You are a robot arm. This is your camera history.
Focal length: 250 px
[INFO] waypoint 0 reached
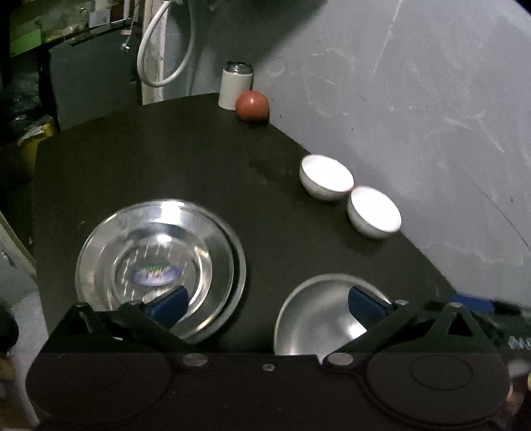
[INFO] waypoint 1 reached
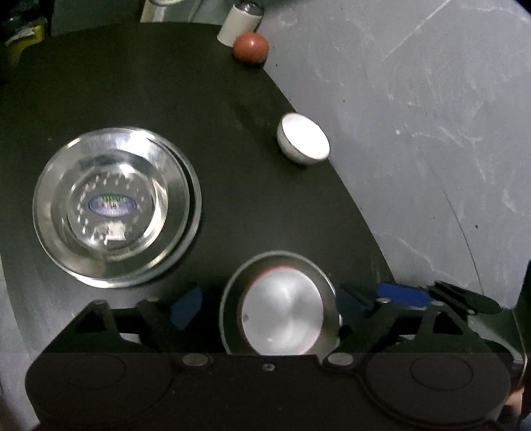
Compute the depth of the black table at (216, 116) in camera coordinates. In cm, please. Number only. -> 32.7
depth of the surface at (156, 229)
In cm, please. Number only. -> 22.0
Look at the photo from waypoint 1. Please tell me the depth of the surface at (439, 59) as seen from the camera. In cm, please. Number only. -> 20.9
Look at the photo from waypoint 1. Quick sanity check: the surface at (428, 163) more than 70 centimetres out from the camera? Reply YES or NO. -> NO
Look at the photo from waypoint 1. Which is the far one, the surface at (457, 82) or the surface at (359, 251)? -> surface at (359, 251)
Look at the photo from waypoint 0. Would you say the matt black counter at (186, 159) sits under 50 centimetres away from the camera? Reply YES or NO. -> YES
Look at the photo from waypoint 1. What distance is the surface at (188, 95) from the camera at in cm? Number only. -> 31.7
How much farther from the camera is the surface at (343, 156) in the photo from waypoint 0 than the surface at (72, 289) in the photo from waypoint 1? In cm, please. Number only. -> 24.3
